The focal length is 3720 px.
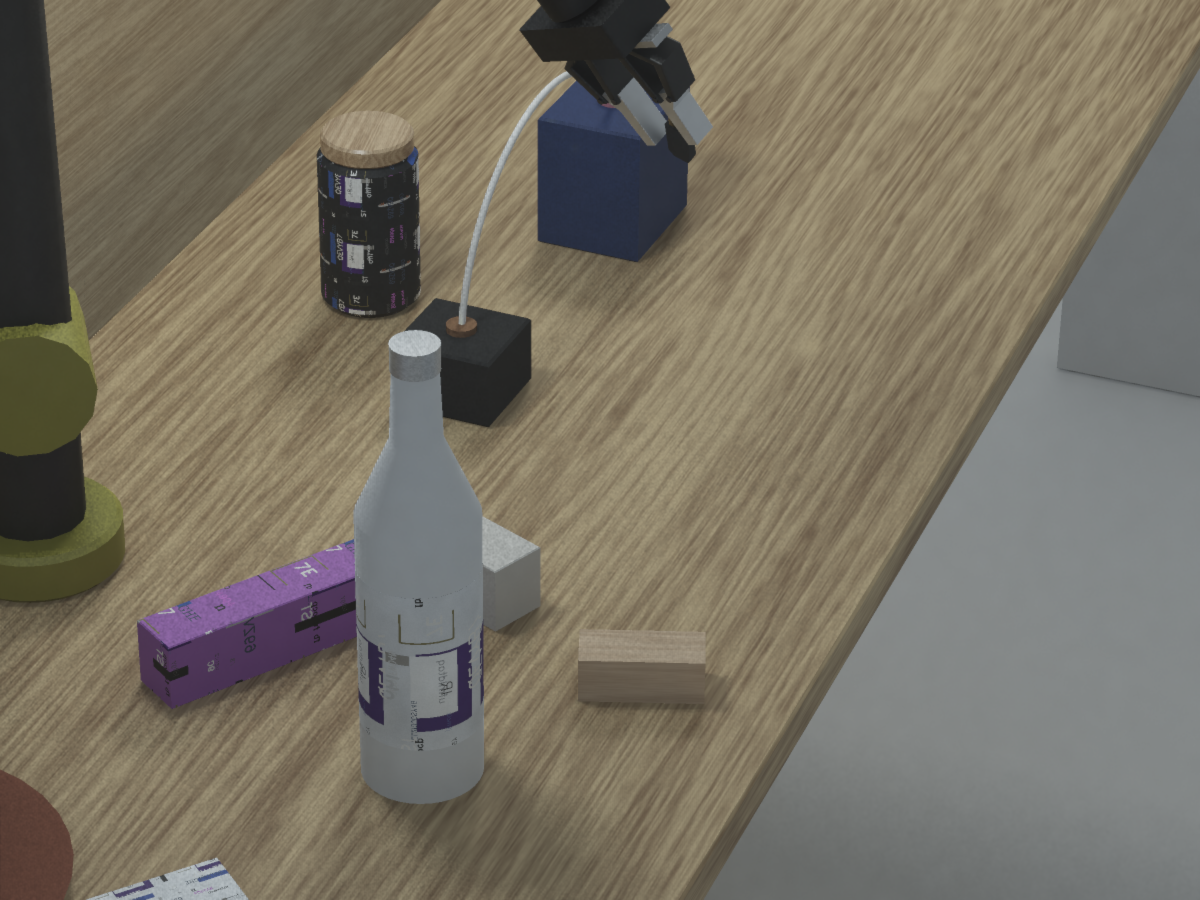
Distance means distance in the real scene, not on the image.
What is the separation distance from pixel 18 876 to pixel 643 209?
0.86 m

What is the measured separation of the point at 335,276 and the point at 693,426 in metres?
0.31

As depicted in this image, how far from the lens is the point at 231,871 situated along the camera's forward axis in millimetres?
2199

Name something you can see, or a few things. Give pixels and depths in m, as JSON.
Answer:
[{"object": "box", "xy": [249, 627], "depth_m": 2.346}, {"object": "bottle", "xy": [419, 597], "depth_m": 2.178}]

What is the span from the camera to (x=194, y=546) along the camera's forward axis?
249.7 centimetres

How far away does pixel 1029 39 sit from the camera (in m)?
3.19

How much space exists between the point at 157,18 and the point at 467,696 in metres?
0.91

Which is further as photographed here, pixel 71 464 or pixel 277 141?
pixel 277 141

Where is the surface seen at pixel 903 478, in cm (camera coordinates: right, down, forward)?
(21.1, 2.0, 258.0)

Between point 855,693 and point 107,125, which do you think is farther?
point 855,693

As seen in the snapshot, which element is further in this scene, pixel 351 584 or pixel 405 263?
pixel 405 263

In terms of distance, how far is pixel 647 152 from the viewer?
280.5cm

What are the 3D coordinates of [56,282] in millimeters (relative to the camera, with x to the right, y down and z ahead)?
(-344, -106, 2355)

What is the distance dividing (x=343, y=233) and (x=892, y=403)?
42.1cm

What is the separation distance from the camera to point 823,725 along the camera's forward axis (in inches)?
145.79

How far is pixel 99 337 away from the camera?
273.5 centimetres

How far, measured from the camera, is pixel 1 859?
7.199 ft

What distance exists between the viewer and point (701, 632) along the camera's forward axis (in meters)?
2.36
